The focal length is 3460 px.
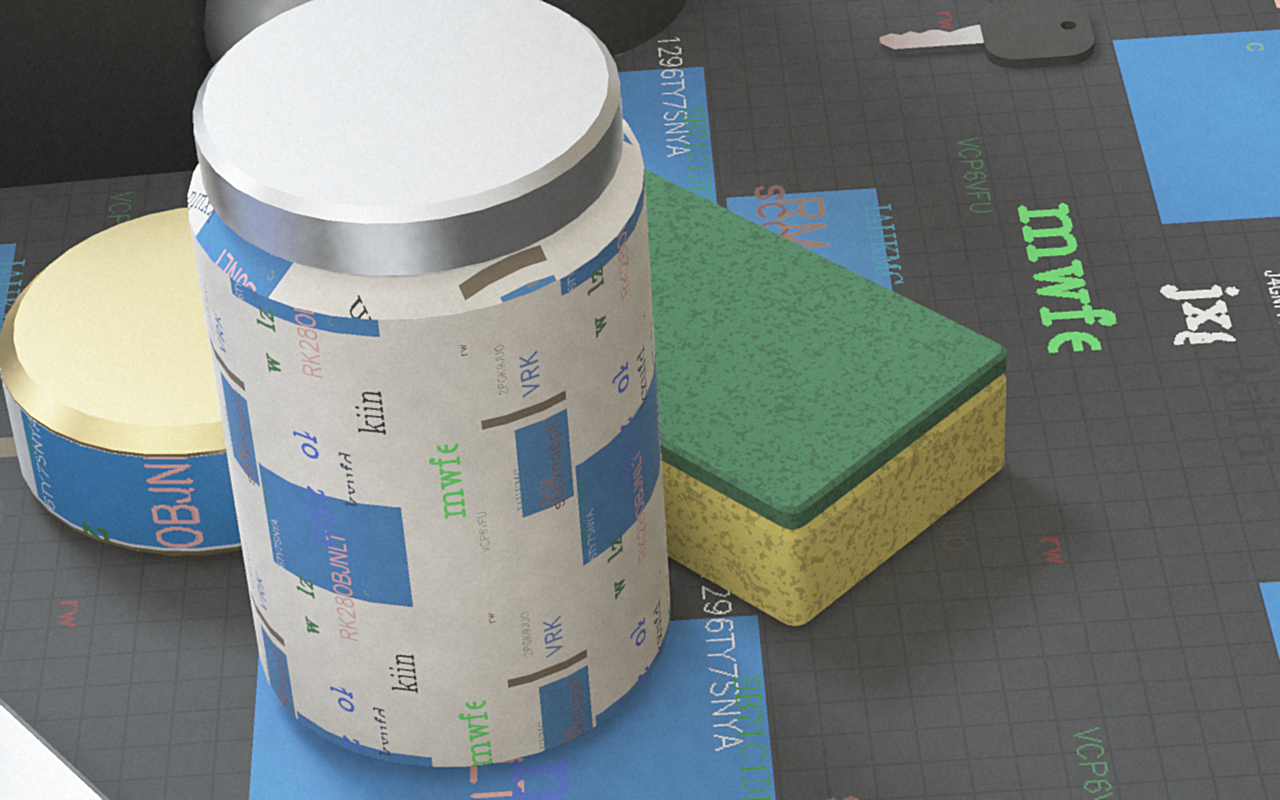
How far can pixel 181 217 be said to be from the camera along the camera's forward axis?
75.8cm

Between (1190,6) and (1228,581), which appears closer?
(1228,581)

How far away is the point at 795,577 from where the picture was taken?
2.251 feet

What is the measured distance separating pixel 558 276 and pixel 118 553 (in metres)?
0.165

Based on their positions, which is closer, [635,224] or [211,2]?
[635,224]

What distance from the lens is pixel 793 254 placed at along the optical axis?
74.1 cm

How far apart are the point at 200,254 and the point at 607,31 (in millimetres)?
260

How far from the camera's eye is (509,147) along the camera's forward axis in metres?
0.599

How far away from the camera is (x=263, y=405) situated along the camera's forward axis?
0.621 metres

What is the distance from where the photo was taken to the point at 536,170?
59.3 centimetres

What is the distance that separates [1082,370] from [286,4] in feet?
0.698

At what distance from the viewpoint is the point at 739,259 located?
740mm

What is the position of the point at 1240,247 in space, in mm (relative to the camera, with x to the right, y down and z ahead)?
(137, -35, 789)

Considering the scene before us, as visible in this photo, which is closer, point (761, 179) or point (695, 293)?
point (695, 293)

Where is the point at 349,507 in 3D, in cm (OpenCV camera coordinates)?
(-5.2, 1.9, 62.5)

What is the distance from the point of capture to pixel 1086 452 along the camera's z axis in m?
0.735

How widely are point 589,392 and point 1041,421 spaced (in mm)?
155
